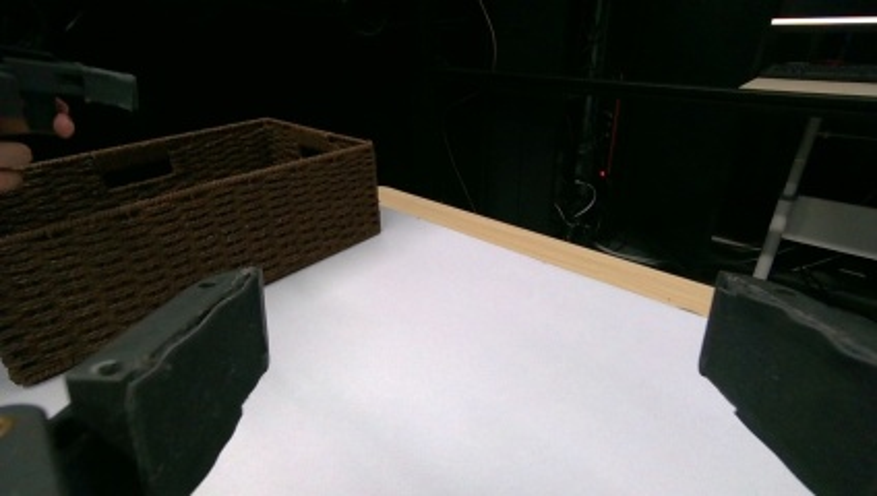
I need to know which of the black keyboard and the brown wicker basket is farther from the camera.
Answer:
black keyboard
